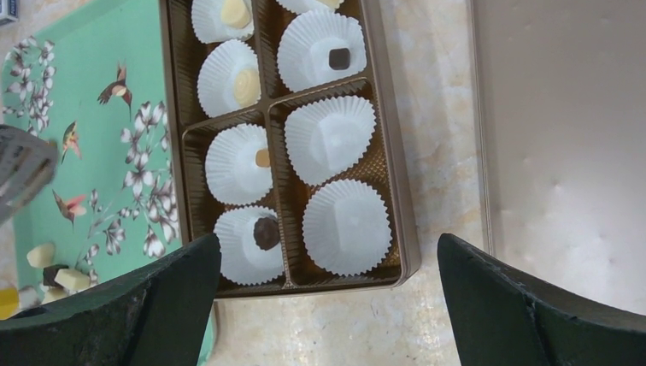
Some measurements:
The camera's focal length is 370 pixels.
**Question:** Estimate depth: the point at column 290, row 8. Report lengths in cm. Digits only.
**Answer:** 34.0

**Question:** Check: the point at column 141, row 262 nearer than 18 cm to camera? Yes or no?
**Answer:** No

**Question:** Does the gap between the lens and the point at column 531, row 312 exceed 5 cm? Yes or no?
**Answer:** Yes

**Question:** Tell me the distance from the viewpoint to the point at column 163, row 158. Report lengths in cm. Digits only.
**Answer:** 42.2

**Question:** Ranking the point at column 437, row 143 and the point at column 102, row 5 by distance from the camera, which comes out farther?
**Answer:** point at column 102, row 5

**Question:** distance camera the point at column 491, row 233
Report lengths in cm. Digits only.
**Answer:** 28.3

